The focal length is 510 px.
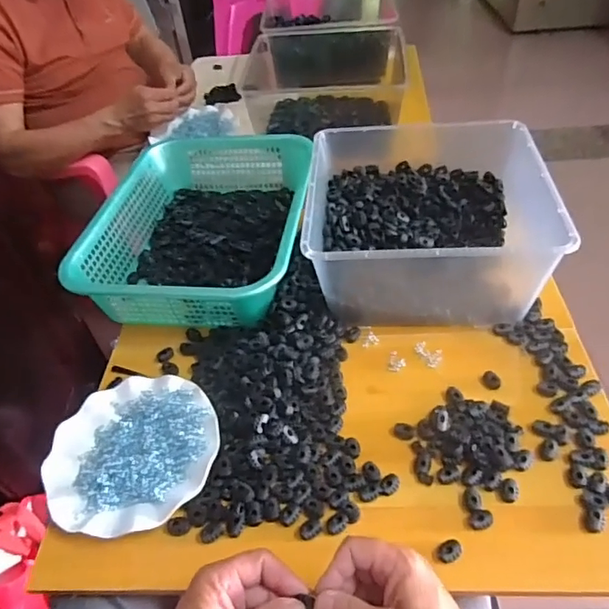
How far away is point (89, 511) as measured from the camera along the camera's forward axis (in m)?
0.512

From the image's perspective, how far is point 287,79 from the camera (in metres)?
1.239

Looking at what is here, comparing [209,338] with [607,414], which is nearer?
[607,414]

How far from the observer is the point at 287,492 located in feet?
1.702

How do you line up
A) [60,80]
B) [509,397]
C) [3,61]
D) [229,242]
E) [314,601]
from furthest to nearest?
[60,80] → [3,61] → [229,242] → [509,397] → [314,601]

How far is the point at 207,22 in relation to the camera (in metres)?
2.345

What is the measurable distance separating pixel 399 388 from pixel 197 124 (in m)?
0.743

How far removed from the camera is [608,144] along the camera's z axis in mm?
1897

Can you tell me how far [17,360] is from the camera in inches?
35.14

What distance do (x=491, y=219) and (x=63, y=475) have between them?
0.644 m

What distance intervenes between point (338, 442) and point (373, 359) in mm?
122

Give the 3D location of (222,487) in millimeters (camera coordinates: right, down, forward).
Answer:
(-85, 189, 531)

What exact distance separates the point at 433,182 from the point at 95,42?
2.767 ft

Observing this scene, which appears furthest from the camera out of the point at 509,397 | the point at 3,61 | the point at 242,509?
the point at 3,61

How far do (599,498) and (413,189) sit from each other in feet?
1.529

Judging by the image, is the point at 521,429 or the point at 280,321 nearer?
the point at 521,429

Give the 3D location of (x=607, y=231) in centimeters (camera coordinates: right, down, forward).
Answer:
(117.4, -28.4, 199.2)

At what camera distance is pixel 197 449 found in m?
0.544

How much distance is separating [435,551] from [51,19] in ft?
3.836

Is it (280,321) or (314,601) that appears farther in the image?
(280,321)

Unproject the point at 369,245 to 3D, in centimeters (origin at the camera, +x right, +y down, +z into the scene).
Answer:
(8.9, -8.0, 70.2)

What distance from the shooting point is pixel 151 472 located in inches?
21.02

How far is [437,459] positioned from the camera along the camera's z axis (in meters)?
0.531
